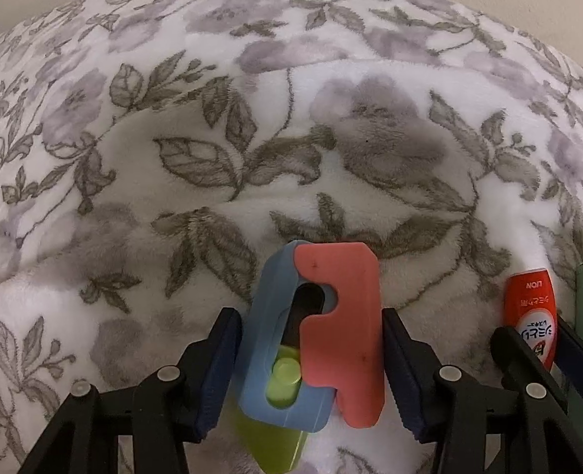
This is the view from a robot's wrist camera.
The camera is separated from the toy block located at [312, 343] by 102 mm.
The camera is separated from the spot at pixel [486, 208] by 135 mm.
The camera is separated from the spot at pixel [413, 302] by 123 mm.
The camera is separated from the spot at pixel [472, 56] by 167 mm.
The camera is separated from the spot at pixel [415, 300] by 123 mm.
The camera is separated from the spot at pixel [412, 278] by 126 mm.
